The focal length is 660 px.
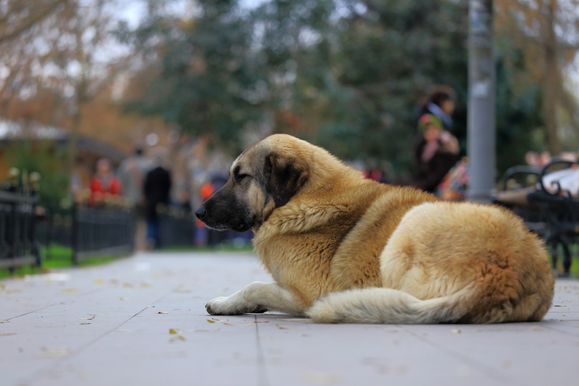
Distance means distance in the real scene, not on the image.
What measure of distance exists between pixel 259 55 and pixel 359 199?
54.6 ft

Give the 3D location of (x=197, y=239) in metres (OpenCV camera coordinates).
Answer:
(-3.20, 1.61, 22.83)

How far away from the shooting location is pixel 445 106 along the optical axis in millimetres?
10922

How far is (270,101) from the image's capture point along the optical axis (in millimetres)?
21047

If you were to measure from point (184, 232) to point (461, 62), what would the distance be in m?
10.9

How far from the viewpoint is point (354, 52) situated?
22.4m

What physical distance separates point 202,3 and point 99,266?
38.0ft

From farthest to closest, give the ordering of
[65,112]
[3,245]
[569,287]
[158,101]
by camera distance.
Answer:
[65,112]
[158,101]
[3,245]
[569,287]

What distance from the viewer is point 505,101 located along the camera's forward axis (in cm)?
2112

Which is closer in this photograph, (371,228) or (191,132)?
(371,228)

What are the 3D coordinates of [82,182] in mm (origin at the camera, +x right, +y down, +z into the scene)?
(-11337, -572, 35844)

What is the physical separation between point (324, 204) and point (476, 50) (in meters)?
4.59

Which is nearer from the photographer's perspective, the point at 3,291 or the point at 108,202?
the point at 3,291

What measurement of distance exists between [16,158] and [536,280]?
1513 centimetres

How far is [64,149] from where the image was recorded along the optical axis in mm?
21359

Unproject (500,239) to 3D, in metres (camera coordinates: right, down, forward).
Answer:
(1.24, 0.27, 3.84)

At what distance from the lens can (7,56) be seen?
22.0 meters

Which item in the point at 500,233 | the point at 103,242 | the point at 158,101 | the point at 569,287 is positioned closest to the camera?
the point at 500,233

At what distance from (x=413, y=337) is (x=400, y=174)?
17.9m

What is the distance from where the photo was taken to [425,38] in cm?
2127

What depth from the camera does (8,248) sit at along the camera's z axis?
880cm

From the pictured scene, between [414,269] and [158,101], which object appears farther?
[158,101]

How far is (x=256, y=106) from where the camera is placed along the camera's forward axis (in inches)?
833
